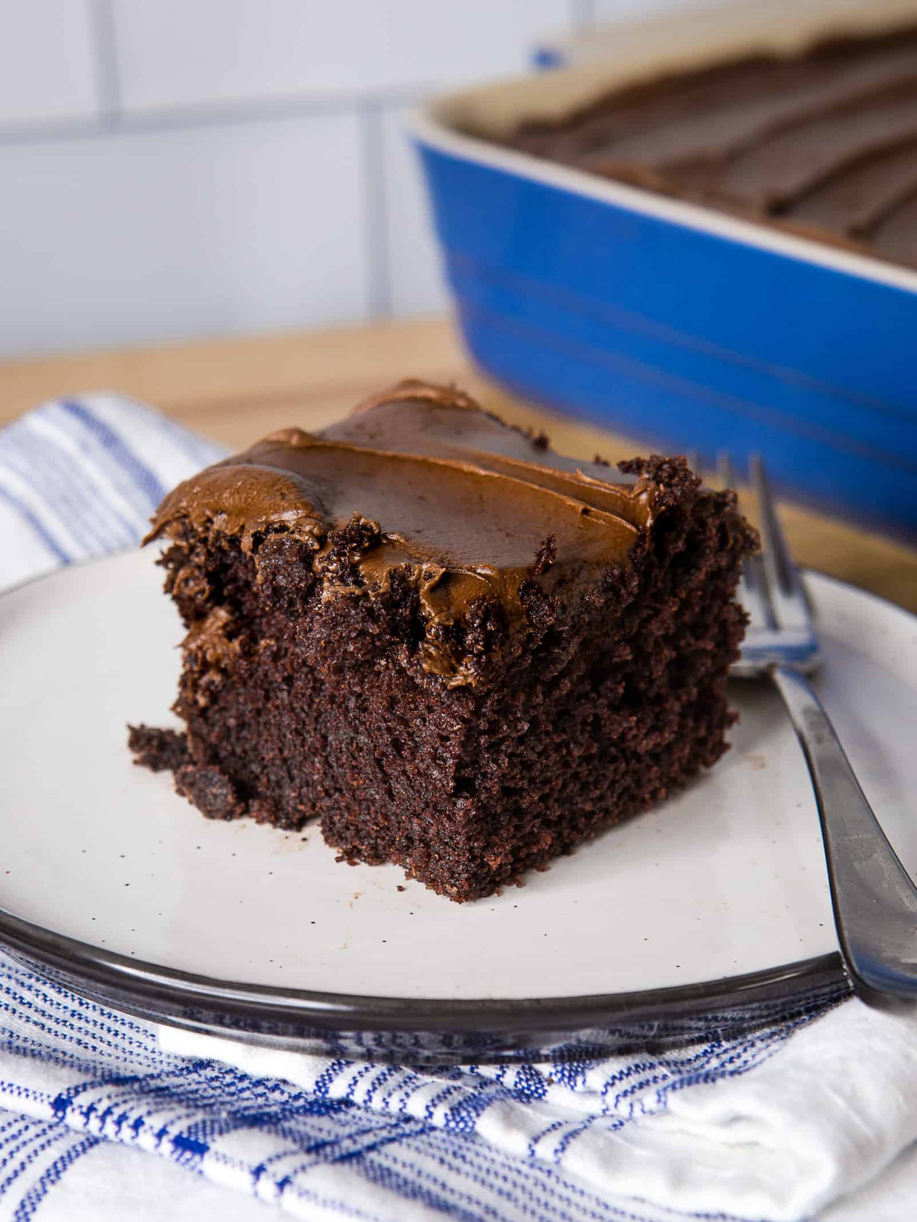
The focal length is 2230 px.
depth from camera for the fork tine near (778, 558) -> 39.7 cm.
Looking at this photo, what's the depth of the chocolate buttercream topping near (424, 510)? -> 33.8 cm.
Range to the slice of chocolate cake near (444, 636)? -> 31.8 cm.
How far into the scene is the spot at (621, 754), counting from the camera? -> 34.9 cm.
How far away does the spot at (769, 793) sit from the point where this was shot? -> 35.4 cm.
